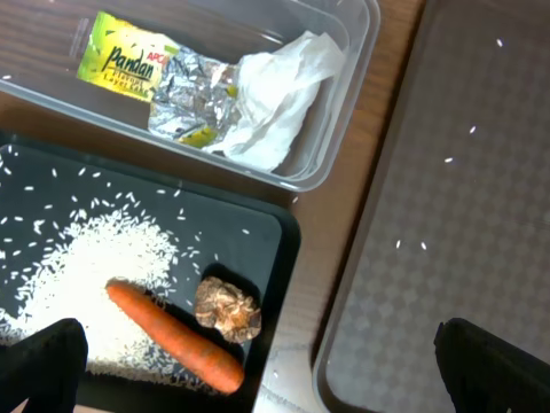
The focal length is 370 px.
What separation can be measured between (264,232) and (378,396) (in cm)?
18.3

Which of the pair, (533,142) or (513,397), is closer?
(513,397)

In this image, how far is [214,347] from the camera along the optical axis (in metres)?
0.306

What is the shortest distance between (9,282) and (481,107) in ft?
1.437

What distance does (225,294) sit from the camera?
303mm

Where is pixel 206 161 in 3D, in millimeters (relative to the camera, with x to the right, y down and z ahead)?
(-58, -38, 314)

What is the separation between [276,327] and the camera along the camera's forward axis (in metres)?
0.331

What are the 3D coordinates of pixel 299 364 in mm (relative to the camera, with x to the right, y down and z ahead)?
(22, 142, 334)

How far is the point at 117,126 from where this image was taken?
0.310 meters

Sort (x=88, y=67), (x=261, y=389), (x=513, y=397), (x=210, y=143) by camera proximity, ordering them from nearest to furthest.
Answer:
(x=513, y=397), (x=210, y=143), (x=88, y=67), (x=261, y=389)

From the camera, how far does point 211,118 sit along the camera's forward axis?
29.0 centimetres

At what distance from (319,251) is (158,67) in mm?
204

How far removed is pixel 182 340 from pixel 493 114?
0.335 m

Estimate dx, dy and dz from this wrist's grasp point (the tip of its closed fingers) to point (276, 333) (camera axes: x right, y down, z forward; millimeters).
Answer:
(5, 79, 236)

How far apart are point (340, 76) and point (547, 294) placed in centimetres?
28.4

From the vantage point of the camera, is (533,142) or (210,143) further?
(533,142)

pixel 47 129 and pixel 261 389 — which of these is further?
pixel 261 389

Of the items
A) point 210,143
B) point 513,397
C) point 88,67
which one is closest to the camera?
point 513,397

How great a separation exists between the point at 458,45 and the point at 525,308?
247 millimetres

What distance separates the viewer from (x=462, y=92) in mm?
335

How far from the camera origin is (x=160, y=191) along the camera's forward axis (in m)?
0.315

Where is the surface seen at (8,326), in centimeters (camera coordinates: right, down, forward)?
(-22.6, 10.2, 30.5)

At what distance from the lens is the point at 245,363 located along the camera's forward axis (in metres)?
0.322

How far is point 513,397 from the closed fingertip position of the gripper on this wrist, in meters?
0.055

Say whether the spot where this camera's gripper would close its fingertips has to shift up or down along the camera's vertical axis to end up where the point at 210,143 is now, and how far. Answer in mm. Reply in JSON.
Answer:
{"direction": "up", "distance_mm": 81}

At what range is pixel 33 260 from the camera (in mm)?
306

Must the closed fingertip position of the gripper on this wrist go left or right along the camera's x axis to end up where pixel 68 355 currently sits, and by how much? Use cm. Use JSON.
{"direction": "left", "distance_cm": 4.5}
